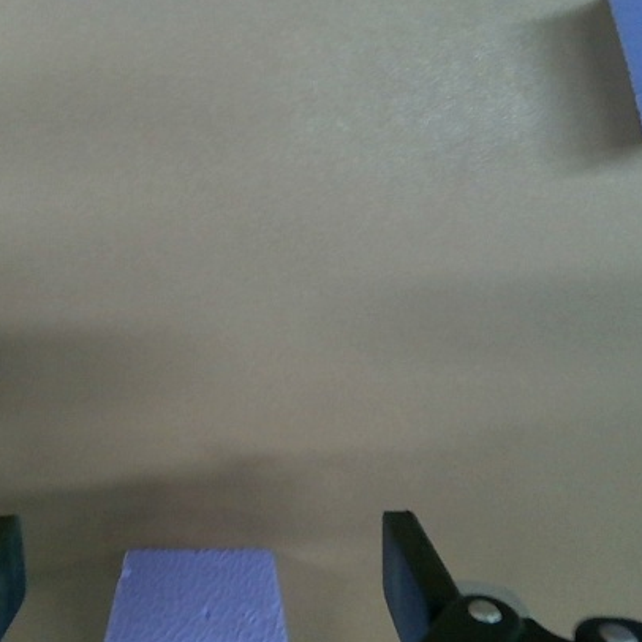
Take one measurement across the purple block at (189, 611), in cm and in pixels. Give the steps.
Physical span ≈ 6.0 cm
Endpoints: (109, 611), (283, 611)
Span in pixels = 283 − 109 = 174 px
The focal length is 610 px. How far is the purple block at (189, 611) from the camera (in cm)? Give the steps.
Distance = focal length × physical span / span in pixels = 610 × 6.0 / 174 = 21.0 cm
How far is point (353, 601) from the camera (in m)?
0.253
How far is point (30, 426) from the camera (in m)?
0.238
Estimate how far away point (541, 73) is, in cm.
22.8
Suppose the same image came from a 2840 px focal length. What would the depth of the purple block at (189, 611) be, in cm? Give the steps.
Distance = focal length × physical span / span in pixels = 2840 × 6.0 / 174 = 97.9 cm
